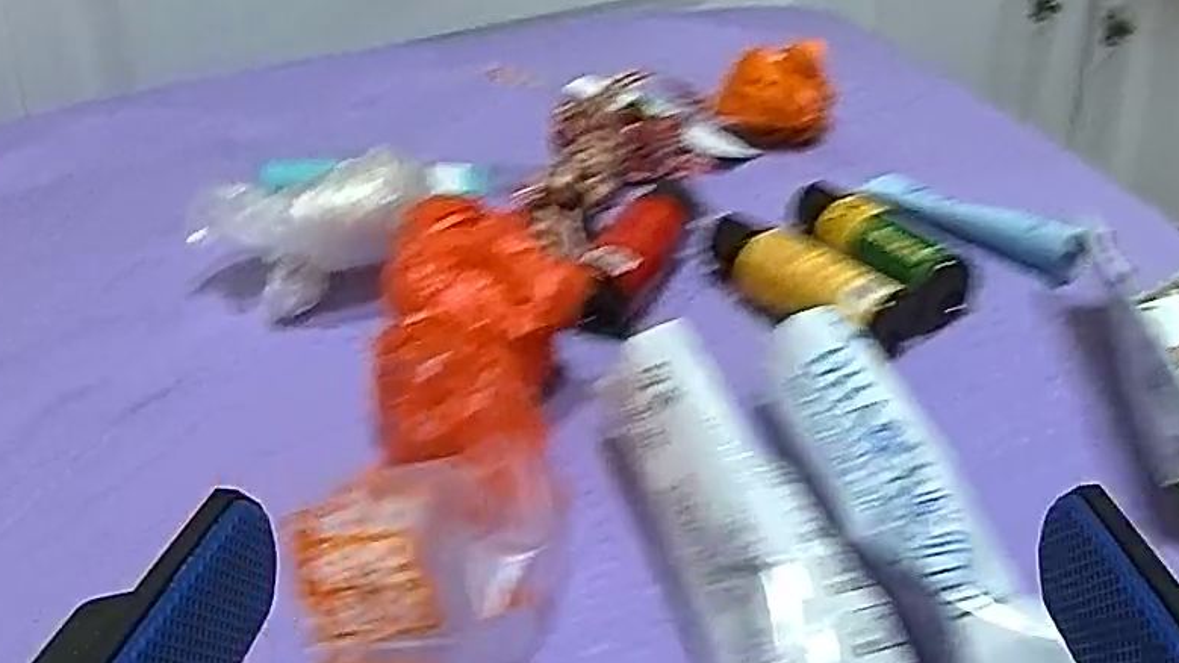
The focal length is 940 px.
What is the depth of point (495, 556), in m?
0.177
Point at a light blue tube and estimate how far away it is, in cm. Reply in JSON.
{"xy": [1031, 241], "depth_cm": 29.9}
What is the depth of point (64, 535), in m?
0.201
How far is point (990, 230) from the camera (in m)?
0.310
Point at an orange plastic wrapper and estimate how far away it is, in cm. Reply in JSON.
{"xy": [778, 97], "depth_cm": 37.1}
